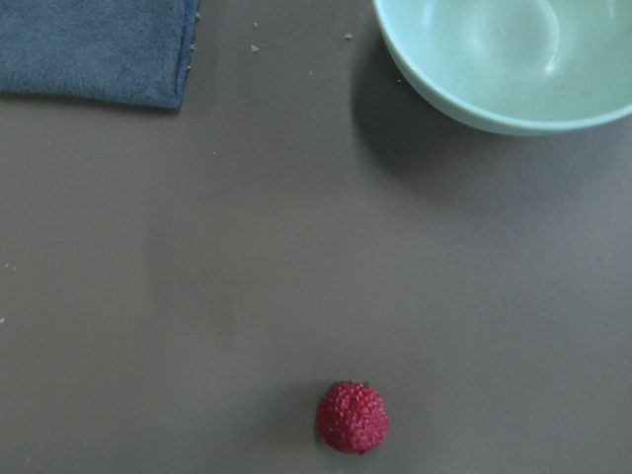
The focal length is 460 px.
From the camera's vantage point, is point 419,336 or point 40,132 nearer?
point 419,336

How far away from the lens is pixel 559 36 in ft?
0.724

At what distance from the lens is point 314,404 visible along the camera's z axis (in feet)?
0.737

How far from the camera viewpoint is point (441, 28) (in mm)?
226

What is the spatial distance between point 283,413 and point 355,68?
0.587 feet

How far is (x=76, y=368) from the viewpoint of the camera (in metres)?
0.235

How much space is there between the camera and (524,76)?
22.3cm

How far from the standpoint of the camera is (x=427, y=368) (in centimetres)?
22.2

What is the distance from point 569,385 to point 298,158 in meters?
0.172

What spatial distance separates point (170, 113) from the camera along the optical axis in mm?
244

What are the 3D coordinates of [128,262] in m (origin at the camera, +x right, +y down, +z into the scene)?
(-0.098, 0.014, 0.239)

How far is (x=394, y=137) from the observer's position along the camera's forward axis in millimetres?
233

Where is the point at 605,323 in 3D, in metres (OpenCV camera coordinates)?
(0.138, 0.042, 0.217)

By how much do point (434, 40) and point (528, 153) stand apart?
7.3 cm

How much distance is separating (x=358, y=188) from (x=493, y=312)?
0.294ft

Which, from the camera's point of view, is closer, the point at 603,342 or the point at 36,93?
the point at 603,342

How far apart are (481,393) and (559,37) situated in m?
0.176

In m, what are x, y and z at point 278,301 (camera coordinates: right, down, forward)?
(-0.019, 0.033, 0.231)

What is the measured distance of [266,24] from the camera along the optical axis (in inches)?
9.62

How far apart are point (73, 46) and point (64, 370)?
169 mm
